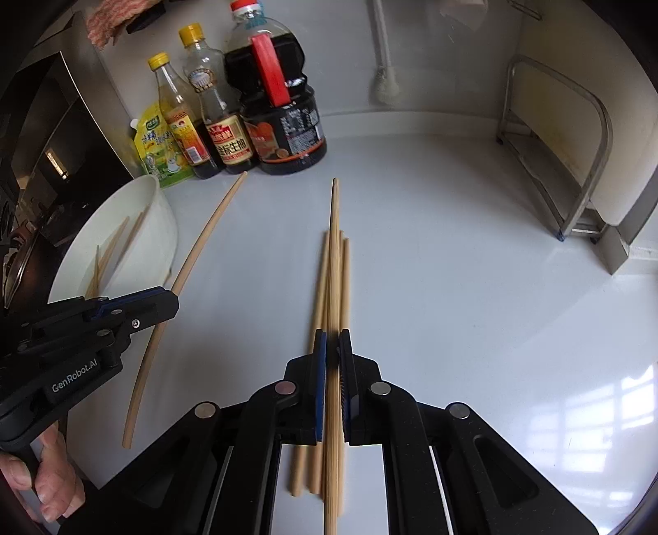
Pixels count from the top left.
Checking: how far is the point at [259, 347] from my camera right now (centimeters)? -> 20.4 centimeters
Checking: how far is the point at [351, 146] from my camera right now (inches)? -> 13.5 inches
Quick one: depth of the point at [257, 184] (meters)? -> 0.332 meters
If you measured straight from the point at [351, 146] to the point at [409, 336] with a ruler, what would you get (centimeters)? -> 29.1 centimeters
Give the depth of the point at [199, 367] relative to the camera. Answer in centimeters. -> 20.2 centimeters
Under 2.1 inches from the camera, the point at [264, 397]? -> no
